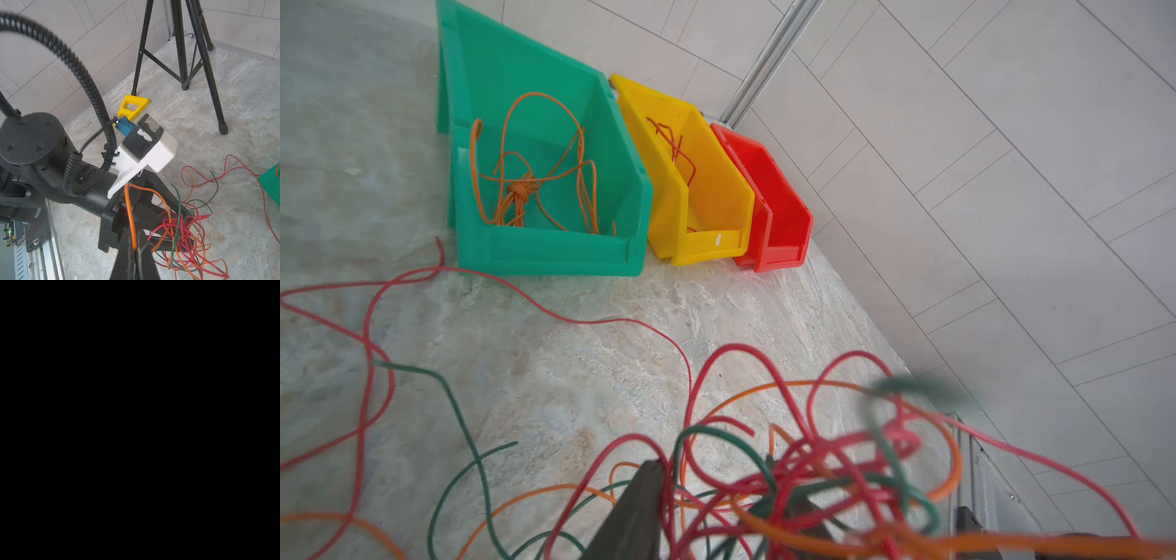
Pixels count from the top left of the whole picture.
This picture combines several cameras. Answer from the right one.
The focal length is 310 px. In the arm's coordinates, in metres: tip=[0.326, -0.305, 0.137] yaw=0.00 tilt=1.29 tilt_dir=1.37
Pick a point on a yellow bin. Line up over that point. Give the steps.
Yellow bin: at (716, 243)
Spot straight below the gripper: (580, 533)
Error right in the picture ≈ 0.059 m
Error up in the picture ≈ 0.235 m
Picture right, in the arm's axes = (cos(yaw), sin(yaw)) = (cos(0.00), sin(0.00)) = (1.000, 0.000)
Picture up, in the arm's axes = (-sin(yaw), cos(yaw)) = (0.000, 1.000)
Move = error right * picture right + error up * picture up = 0.059 * (1.000, 0.000) + 0.235 * (0.000, 1.000) = (0.059, 0.235) m
New position = tip + move = (0.326, -0.305) + (0.059, 0.235) = (0.385, -0.070) m
Length of the move = sqrt(0.059^2 + 0.235^2) = 0.242 m
Lined up to begin with (within 0.02 m)? 0.242 >= 0.02, so no
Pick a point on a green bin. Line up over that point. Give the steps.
Green bin: at (551, 252)
Spot straight below the gripper: (580, 533)
Error right in the picture ≈ -0.072 m
Error up in the picture ≈ 0.133 m
Picture right, in the arm's axes = (cos(yaw), sin(yaw)) = (cos(0.00), sin(0.00)) = (1.000, 0.000)
Picture up, in the arm's axes = (-sin(yaw), cos(yaw)) = (0.000, 1.000)
Move = error right * picture right + error up * picture up = -0.072 * (1.000, 0.000) + 0.133 * (0.000, 1.000) = (-0.072, 0.133) m
New position = tip + move = (0.326, -0.305) + (-0.072, 0.133) = (0.254, -0.172) m
Length of the move = sqrt((-0.072)^2 + 0.133^2) = 0.151 m
Lined up to begin with (within 0.02 m)? 0.151 >= 0.02, so no
